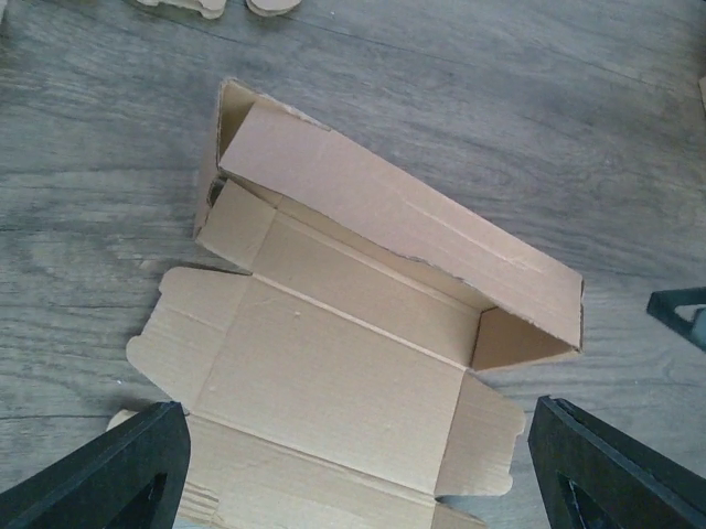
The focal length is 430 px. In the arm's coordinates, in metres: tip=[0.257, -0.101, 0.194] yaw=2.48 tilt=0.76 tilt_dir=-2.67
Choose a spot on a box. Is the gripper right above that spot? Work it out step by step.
Box: at (320, 366)
Going straight down, the gripper lands at: (245, 394)
Offset right in the image ≈ 0.047 m
Offset up in the image ≈ 0.016 m
Image right, in the arm's axes = (cos(yaw), sin(yaw)) = (cos(2.48), sin(2.48)) = (-0.789, 0.614)
Image up, in the arm's axes = (-sin(yaw), cos(yaw)) = (-0.614, -0.789)
Move = offset right · image right + offset up · image up = 0.047 · (-0.789, 0.614) + 0.016 · (-0.614, -0.789) = (-0.047, 0.016) m
Target = tip + move = (0.257, -0.101) + (-0.047, 0.016) = (0.210, -0.085) m
Distance to move = √((-0.047)² + 0.016²) = 0.050 m
Lined up (within 0.02 m)? 0.050 ≥ 0.02, so no
